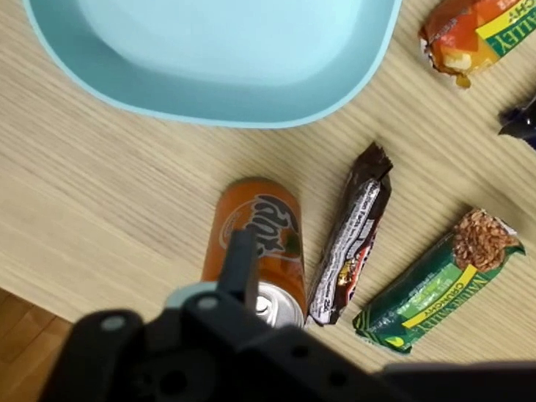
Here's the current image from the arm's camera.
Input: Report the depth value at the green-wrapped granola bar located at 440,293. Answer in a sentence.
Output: From the lens, the green-wrapped granola bar located at 440,293 is about 0.362 m away.
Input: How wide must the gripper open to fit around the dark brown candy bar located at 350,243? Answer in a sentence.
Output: The real-world width of the dark brown candy bar located at 350,243 is close to 0.029 m.
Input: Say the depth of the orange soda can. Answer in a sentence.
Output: Seen from the camera, the orange soda can lies at a depth of 0.307 m.
